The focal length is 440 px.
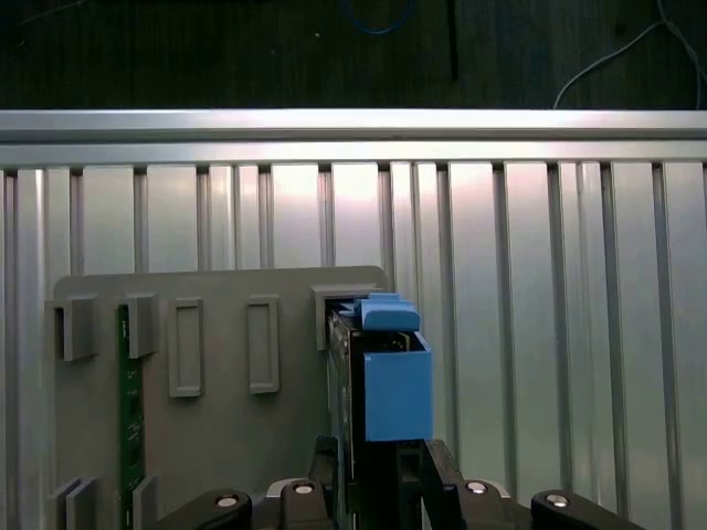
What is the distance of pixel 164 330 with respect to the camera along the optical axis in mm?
261

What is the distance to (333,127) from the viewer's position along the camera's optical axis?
0.285m

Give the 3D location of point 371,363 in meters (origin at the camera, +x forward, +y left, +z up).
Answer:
(0.124, -0.005, -0.026)

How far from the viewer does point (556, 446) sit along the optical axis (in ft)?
0.967

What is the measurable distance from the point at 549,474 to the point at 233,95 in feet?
3.487

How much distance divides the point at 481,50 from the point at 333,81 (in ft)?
1.325

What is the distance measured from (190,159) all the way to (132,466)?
18.6 centimetres

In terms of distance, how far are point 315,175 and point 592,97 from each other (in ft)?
3.882

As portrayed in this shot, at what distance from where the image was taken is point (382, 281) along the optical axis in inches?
11.00

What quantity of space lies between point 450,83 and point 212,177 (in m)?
1.013

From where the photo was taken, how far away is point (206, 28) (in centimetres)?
107.9

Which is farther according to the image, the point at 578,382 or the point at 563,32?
the point at 563,32

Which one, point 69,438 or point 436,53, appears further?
point 436,53

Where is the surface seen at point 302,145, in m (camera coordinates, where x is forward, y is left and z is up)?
(0.284, 0.034, 0.082)

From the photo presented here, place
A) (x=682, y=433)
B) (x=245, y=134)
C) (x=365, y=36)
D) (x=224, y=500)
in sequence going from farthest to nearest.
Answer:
(x=365, y=36)
(x=682, y=433)
(x=245, y=134)
(x=224, y=500)

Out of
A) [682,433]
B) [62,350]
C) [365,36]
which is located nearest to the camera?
[62,350]

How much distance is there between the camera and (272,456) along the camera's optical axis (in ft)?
0.879

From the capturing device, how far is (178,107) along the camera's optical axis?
42.03 inches

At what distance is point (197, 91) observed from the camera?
1071 millimetres

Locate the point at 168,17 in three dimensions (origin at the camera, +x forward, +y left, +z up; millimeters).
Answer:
(1073, 462, 630)

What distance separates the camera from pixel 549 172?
0.305 m

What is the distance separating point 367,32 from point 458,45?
0.799 feet
